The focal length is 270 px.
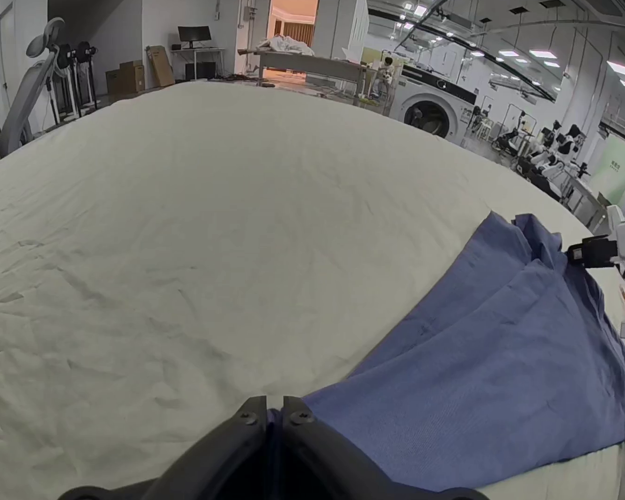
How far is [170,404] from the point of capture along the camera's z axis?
0.374 feet

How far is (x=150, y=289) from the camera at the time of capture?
0.166 meters

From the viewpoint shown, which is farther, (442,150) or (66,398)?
(442,150)

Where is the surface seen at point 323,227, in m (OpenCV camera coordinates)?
(0.011, -0.023, 0.264)

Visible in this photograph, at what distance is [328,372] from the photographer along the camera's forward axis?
15.3cm

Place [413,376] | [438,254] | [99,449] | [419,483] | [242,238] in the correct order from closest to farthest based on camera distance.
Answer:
[99,449] → [419,483] → [413,376] → [242,238] → [438,254]

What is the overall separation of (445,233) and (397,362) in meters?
0.215

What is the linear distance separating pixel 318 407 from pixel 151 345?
0.359ft

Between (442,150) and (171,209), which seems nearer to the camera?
(171,209)

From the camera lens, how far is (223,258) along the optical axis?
0.205 metres

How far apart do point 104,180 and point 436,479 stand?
447 mm

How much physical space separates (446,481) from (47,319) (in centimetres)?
30.1

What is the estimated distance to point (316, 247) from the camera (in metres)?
0.238

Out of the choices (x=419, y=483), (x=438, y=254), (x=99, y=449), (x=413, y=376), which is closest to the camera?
(x=99, y=449)

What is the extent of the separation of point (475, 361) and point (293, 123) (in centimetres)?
53.8

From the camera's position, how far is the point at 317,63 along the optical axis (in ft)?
5.364

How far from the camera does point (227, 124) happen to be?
18.48 inches

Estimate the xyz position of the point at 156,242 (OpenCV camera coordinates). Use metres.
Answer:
(-0.133, -0.010, 0.202)

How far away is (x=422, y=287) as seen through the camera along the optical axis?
9.13 inches

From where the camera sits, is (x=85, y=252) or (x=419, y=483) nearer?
(x=419, y=483)

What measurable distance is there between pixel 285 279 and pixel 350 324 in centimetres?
6.0

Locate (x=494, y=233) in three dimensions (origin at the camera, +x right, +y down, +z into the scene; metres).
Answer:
(0.257, -0.031, 0.323)

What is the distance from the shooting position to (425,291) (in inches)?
9.03
